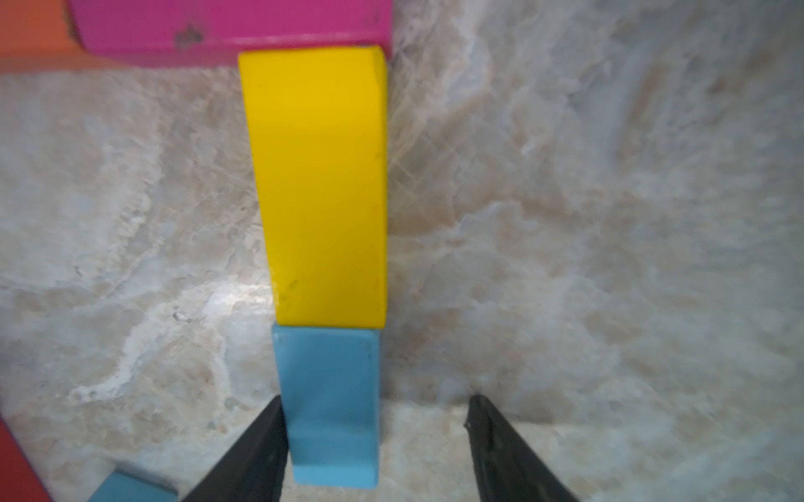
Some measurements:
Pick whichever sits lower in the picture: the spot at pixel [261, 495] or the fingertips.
The spot at pixel [261, 495].
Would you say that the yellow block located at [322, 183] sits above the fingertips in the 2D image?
Yes.
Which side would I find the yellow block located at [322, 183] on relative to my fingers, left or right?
Left.
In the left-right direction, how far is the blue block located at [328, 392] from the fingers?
1.7 centimetres left.
